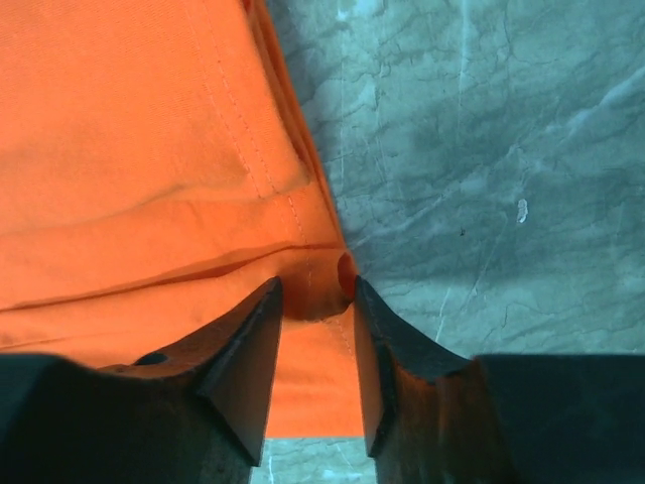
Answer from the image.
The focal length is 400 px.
lateral correction for the orange cloth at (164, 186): left by 5cm
